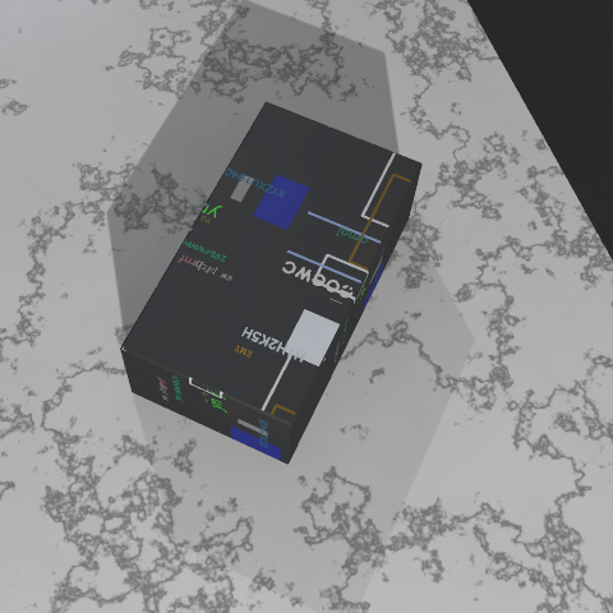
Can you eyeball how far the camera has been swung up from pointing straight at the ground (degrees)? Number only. 26
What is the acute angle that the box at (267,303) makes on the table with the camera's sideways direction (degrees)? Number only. 65
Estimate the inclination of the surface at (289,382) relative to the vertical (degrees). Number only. 90
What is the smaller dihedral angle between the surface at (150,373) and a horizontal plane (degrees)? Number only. 90
